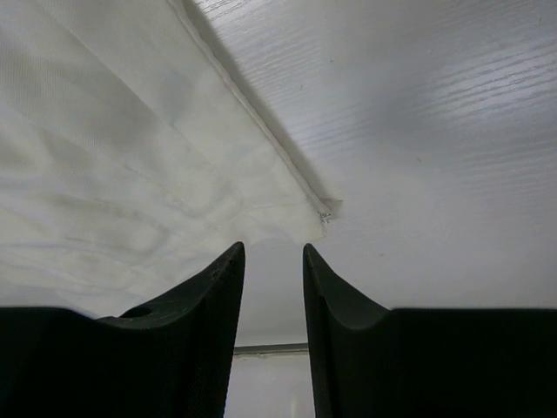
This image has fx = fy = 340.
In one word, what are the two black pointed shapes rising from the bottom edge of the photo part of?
Gripper
Compare pixel column 38, row 297 with pixel column 80, row 21: which one is closer to the camera?
Pixel column 80, row 21.
how far away is the spot located at column 114, row 157 from the camera in this shot
Answer in centimetres. Round it.
24 cm.
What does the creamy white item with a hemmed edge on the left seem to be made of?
It seems to be made of fabric.
Check whether the distance from the camera to pixel column 374, row 95 exceeds 30 cm.
No.
Need depth of the table located at column 418, row 131 from the camera. Answer in centimetres. Round it.
19 cm.
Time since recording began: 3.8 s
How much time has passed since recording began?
3.8 seconds have passed since recording began.
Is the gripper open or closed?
The gripper is open.
